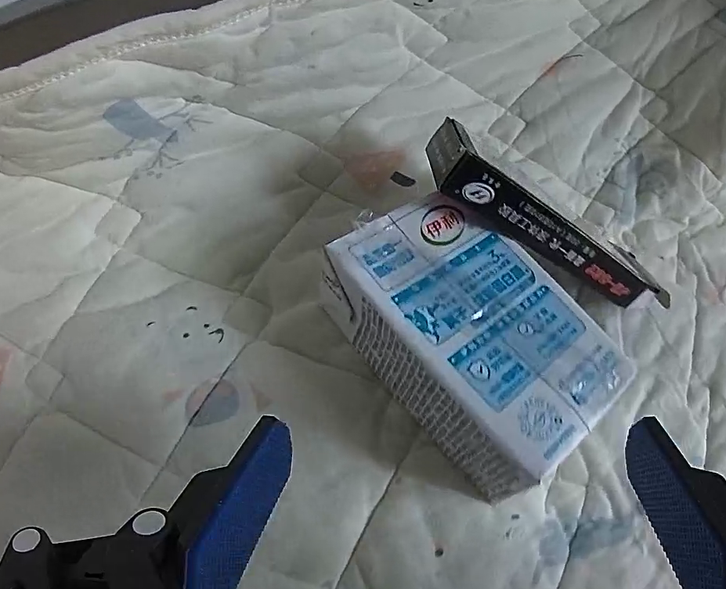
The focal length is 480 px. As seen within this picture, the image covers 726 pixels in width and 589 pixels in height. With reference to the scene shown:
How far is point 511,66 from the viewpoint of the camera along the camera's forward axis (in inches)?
8.99

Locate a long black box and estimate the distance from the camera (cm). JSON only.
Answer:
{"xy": [539, 217], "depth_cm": 17.0}

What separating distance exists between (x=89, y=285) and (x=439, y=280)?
6.00 inches

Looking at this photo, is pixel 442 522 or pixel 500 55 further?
pixel 500 55

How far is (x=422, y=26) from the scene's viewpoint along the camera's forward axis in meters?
0.195

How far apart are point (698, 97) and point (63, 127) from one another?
325 mm

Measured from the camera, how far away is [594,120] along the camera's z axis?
9.40 inches

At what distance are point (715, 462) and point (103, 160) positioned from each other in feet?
1.003

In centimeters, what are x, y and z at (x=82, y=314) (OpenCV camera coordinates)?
(-12.4, 0.9, 18.6)

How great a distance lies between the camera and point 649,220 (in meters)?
0.251

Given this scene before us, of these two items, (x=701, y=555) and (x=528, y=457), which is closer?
(x=701, y=555)

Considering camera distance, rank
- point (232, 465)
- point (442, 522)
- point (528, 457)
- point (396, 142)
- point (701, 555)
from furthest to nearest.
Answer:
point (396, 142)
point (442, 522)
point (528, 457)
point (232, 465)
point (701, 555)

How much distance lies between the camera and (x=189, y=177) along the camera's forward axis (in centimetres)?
20.1

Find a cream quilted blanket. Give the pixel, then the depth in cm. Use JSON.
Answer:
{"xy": [143, 224], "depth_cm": 20.2}

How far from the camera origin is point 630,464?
0.099m

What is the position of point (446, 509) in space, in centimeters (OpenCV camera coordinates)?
(2.7, 7.8, 16.1)

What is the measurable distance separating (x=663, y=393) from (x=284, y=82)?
8.80 inches

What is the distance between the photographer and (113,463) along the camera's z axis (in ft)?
0.514

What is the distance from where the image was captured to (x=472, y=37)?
210mm
